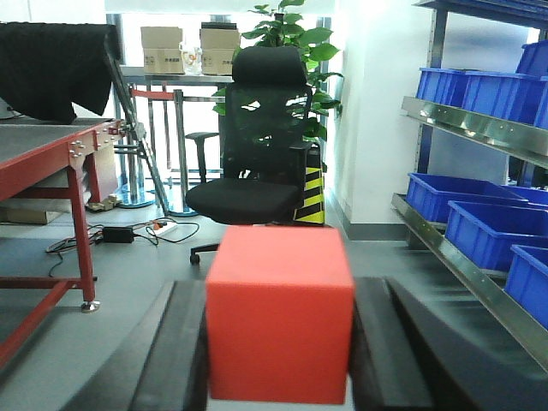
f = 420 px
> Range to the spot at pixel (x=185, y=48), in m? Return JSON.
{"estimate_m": 2.76}
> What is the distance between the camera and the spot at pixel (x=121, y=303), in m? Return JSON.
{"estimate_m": 1.91}
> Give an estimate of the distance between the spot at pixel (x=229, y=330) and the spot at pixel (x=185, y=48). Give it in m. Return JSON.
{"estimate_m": 2.89}
